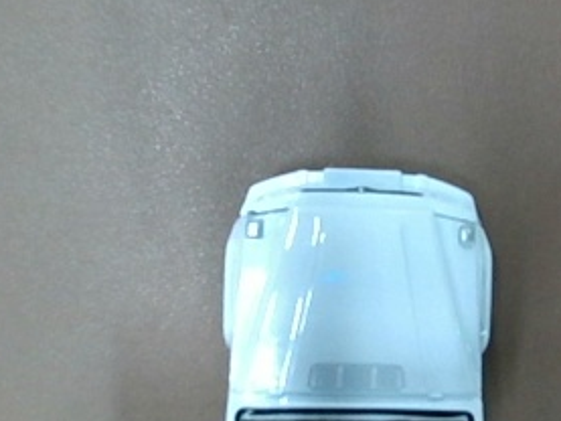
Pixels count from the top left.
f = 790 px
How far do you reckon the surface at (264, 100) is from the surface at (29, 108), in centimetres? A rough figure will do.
5

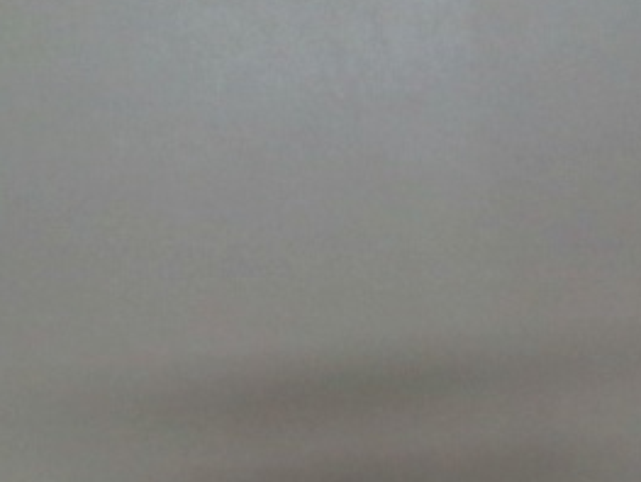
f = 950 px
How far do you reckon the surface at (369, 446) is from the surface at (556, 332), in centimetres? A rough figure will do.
14

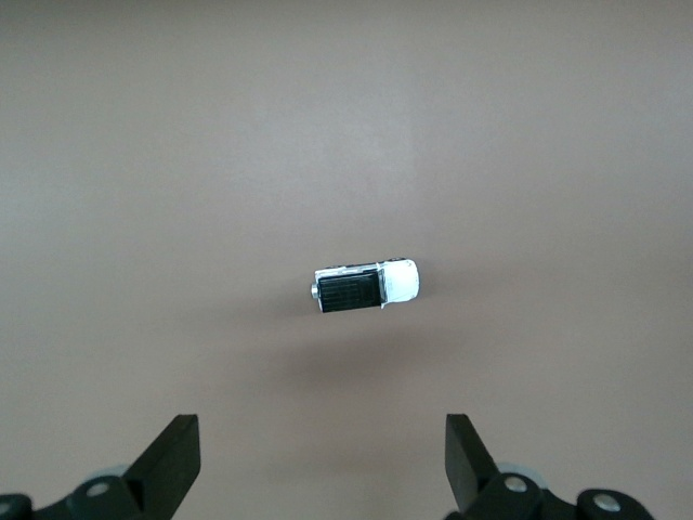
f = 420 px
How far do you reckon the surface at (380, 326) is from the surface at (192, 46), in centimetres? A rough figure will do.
41

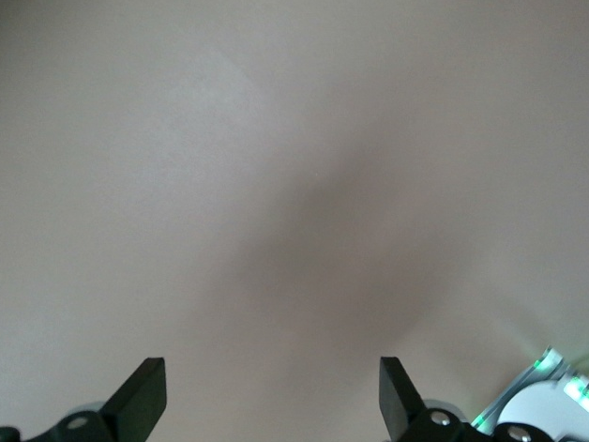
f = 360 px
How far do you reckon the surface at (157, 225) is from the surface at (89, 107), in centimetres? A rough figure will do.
16

